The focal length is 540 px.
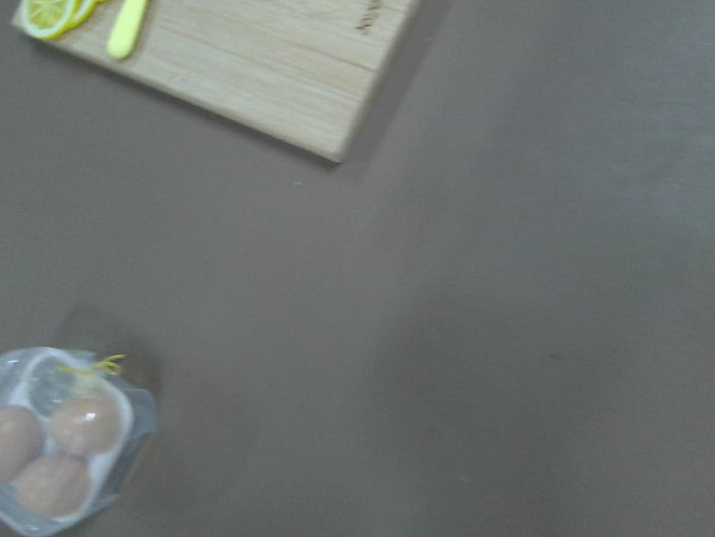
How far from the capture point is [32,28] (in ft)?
1.455

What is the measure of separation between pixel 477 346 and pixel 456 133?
14.3cm

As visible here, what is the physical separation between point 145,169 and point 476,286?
271 millimetres

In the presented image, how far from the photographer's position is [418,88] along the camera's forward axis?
0.376 meters

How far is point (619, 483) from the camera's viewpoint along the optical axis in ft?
1.031

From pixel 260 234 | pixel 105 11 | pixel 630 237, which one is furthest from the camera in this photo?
pixel 105 11

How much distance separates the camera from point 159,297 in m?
0.409

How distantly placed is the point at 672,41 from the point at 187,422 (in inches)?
16.26

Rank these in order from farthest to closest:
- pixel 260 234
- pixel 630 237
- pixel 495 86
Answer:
pixel 260 234, pixel 495 86, pixel 630 237

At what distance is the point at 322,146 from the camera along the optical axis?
372 mm

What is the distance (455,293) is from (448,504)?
5.23 inches

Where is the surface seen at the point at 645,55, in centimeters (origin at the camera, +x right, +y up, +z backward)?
(18.3, 13.5, -34.1)

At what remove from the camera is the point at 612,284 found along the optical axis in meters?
0.329

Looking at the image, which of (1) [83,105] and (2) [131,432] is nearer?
(2) [131,432]

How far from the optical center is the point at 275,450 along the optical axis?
37.1 cm

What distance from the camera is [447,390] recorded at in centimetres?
34.6

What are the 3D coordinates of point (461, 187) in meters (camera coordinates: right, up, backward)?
(0.069, 0.054, -0.360)

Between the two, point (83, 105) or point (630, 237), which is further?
point (83, 105)

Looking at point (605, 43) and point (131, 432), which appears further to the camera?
point (131, 432)

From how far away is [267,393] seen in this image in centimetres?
37.7

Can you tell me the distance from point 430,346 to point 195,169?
0.730ft

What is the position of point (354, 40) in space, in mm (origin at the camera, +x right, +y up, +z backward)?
(-2, 158, -375)

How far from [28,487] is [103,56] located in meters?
0.322
